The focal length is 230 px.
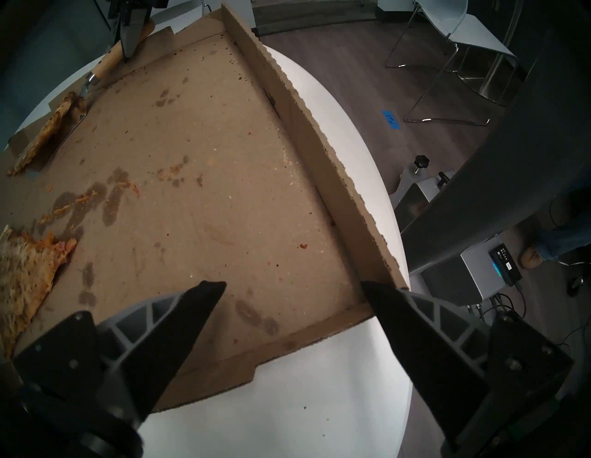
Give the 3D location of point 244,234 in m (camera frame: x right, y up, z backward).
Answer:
(-0.038, -0.005, -0.170)

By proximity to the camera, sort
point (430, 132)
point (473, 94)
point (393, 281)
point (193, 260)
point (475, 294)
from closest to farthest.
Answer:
point (393, 281), point (193, 260), point (475, 294), point (430, 132), point (473, 94)

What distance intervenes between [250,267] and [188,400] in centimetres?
8.8

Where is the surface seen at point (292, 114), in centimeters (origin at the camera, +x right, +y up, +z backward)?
(-0.1, 9.0, -17.3)

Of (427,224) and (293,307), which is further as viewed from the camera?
(427,224)

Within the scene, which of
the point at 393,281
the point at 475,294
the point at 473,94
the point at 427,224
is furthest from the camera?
the point at 473,94

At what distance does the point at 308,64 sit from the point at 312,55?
4.73 inches

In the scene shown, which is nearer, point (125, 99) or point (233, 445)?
point (233, 445)

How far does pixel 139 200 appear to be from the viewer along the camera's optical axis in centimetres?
19.2

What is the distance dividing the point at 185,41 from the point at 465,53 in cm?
208.7

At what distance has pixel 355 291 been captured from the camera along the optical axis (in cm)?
14.6

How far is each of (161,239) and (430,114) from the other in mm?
1503

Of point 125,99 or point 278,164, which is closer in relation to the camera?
point 278,164

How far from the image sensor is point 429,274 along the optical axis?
0.71m

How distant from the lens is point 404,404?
4.75 inches

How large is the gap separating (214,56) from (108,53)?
161 millimetres

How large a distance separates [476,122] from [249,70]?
4.993ft

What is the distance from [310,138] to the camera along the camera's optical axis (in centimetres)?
15.4

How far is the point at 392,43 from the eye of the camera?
1487 mm

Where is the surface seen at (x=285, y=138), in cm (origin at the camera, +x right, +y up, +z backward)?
(-0.7, 8.0, -19.9)

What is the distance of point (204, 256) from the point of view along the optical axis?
0.17 m

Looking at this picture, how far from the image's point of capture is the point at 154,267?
0.546ft

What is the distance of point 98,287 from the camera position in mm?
164
